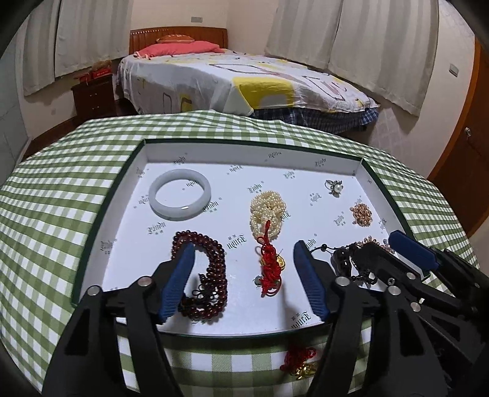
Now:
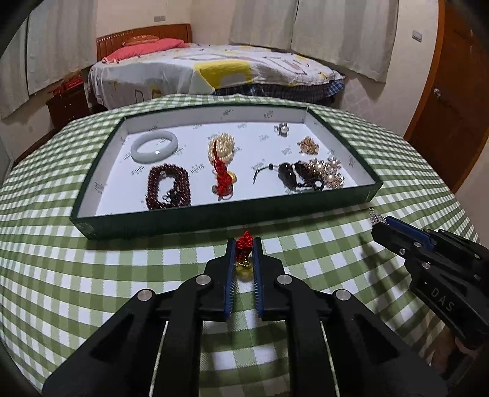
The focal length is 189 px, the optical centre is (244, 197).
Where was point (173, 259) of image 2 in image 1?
[203, 363]
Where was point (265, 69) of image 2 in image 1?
[307, 92]
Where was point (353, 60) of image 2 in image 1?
[389, 89]
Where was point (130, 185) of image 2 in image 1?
[146, 251]
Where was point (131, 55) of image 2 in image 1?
[164, 53]
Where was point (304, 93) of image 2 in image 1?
[340, 120]
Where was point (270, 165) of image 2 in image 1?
[324, 246]
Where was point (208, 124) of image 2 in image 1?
[249, 167]
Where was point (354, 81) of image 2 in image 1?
[388, 111]
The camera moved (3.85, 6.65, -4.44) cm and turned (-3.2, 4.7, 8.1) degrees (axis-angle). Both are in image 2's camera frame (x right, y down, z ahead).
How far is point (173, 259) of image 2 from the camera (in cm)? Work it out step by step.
In image 1: (203, 363)
Lens distortion: too large to triangulate
Depth by eye ≈ 14.0 cm
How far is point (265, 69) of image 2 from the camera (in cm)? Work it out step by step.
In image 1: (307, 92)
Lens distortion: too large to triangulate
Depth by eye ≈ 59.2 cm
